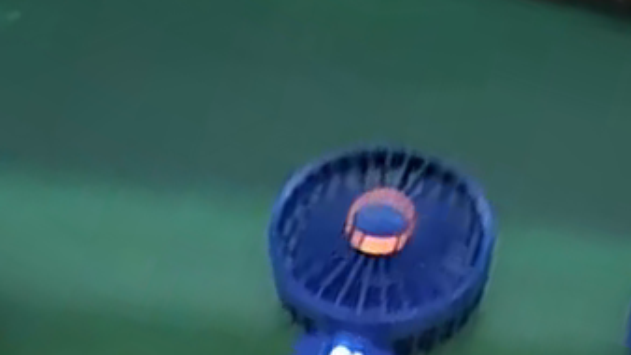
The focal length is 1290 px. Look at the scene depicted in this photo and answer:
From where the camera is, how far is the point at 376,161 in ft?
1.758

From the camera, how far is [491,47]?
66.2 cm

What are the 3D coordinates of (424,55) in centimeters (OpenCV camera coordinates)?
(5.6, -6.3, 66.7)

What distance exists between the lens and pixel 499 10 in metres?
0.675

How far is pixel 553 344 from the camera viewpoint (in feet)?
1.714

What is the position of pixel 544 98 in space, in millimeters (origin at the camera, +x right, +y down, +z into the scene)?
(113, -40, 635)

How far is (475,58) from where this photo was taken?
0.660 metres

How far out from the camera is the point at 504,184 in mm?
605

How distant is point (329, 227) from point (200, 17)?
22.3 cm

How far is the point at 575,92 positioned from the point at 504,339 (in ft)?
0.525

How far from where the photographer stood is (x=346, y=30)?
0.687 metres

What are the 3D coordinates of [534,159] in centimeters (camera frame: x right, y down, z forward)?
(10.5, -0.9, 61.3)

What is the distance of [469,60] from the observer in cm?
66.0

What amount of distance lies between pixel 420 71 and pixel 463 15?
0.136 ft

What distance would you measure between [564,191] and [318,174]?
0.415 ft

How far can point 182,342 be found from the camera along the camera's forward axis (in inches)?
21.47

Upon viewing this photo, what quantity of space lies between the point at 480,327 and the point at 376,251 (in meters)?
0.060
